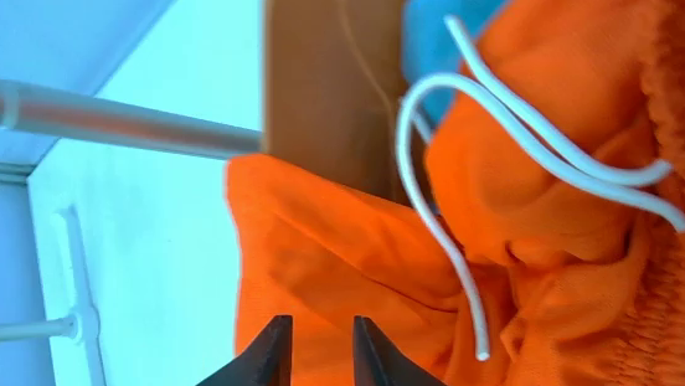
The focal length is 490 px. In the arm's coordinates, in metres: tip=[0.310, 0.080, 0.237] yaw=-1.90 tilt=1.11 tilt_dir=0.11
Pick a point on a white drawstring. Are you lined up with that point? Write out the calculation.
White drawstring: pixel (582, 178)
Spot straight below the gripper: (478, 314)
Gap right in the image ≈ 0.057 m
Gap up in the image ≈ 0.051 m
Image right, in the arm's axes = (cos(yaw), sin(yaw)) = (cos(-1.90), sin(-1.90)) = (-0.323, -0.946)
Image up, in the arm's axes = (-sin(yaw), cos(yaw)) = (0.946, -0.323)
Move = gap right · image right + gap up · image up = 0.057 · (-0.323, -0.946) + 0.051 · (0.946, -0.323) = (0.030, -0.070) m
New position = tip + move = (0.310, 0.080) + (0.030, -0.070) = (0.340, 0.010) m
Length of the move = √(0.030² + (-0.070)²) = 0.076 m
Lined up (within 0.02 m)? 0.076 ≥ 0.02, so no
